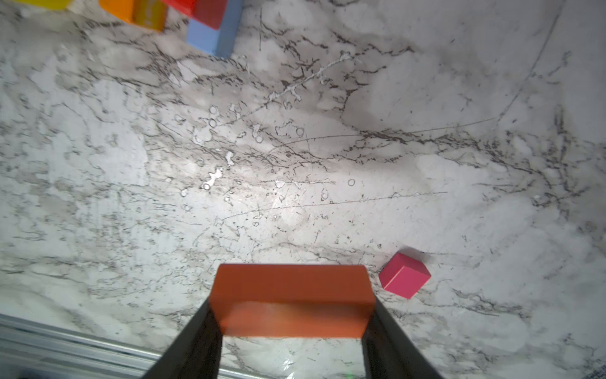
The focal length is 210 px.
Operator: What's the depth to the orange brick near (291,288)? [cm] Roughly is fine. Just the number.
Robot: 8
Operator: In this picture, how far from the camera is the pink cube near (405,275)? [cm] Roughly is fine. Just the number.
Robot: 18
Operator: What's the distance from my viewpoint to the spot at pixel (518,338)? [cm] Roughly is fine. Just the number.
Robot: 24
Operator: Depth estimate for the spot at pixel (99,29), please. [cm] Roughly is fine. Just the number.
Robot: 12
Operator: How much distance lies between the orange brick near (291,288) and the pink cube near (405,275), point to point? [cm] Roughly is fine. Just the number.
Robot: 14
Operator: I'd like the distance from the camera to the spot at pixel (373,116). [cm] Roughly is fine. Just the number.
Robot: 14
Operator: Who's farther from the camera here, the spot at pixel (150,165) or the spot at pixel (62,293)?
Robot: spot at pixel (62,293)
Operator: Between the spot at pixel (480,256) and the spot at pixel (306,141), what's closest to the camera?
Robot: spot at pixel (306,141)
